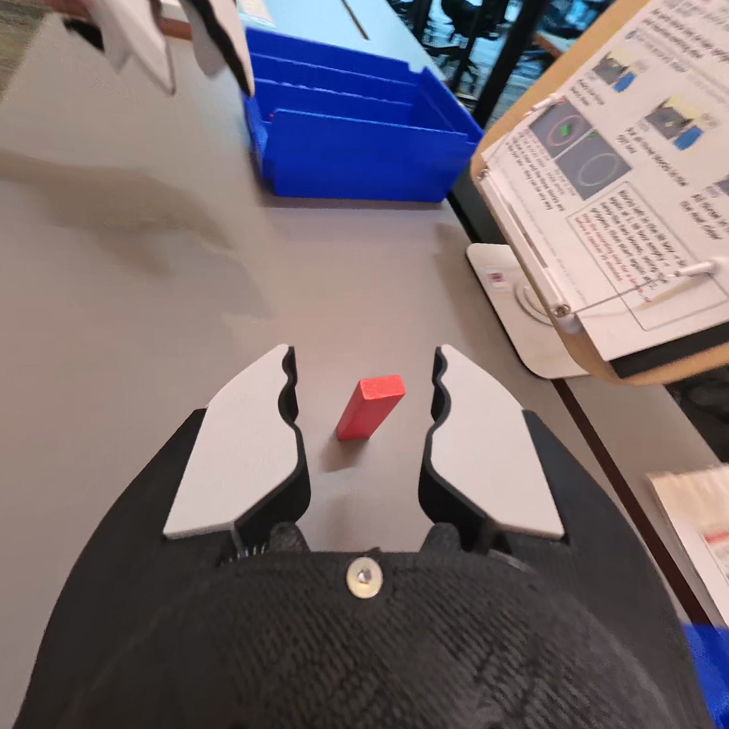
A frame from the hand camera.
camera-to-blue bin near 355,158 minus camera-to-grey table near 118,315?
11.3 cm more distance.
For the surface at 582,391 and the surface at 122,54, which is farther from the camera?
The surface at 582,391 lies farther out.
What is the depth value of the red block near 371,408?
Depth: 20.4 cm.
